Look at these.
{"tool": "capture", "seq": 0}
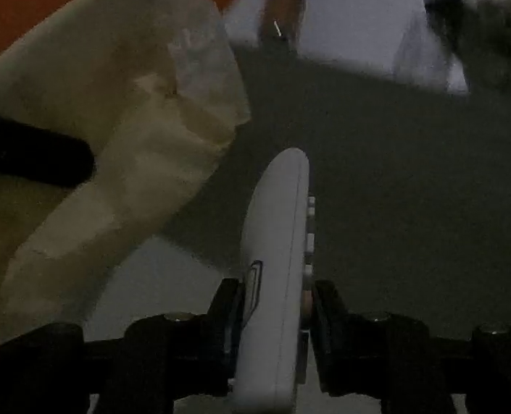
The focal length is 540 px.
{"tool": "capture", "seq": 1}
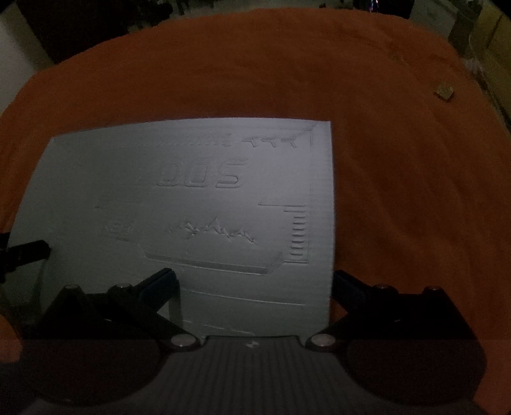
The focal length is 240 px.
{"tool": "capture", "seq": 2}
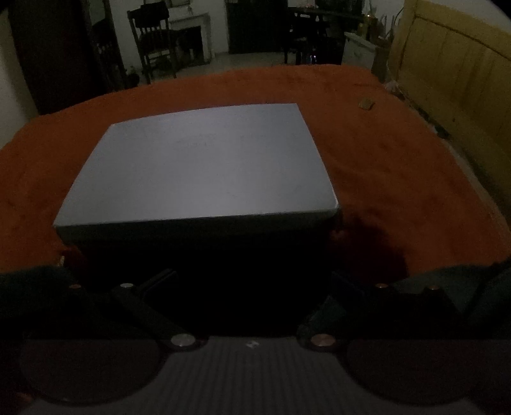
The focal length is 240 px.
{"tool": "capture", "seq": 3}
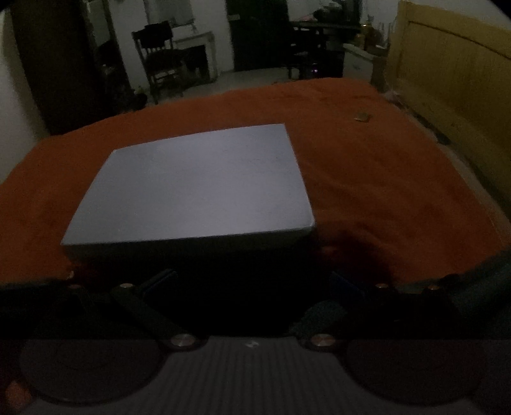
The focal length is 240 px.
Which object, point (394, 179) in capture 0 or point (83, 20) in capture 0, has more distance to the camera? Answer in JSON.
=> {"estimate": "point (394, 179) in capture 0"}
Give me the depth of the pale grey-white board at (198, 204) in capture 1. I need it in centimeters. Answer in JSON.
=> {"estimate_cm": 14.9}
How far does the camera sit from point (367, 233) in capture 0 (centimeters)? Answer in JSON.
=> {"estimate_cm": 31.3}
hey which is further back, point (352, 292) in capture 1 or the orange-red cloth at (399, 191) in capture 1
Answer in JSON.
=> {"estimate": "orange-red cloth at (399, 191) in capture 1"}
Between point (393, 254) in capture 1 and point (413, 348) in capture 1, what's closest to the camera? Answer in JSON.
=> {"estimate": "point (413, 348) in capture 1"}
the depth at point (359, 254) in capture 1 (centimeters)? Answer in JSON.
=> {"estimate_cm": 27.4}
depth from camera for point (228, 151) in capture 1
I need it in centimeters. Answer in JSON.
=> {"estimate_cm": 15.7}
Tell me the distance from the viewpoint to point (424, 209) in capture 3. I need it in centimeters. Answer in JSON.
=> {"estimate_cm": 41.2}
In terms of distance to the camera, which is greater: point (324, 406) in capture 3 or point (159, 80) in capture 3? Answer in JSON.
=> {"estimate": "point (159, 80) in capture 3"}
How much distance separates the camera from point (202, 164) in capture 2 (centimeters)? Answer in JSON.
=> {"estimate_cm": 30.2}
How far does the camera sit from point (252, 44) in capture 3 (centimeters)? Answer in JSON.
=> {"estimate_cm": 248.1}
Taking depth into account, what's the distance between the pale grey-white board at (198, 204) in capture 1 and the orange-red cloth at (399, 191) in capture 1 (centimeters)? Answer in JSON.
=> {"estimate_cm": 28.2}
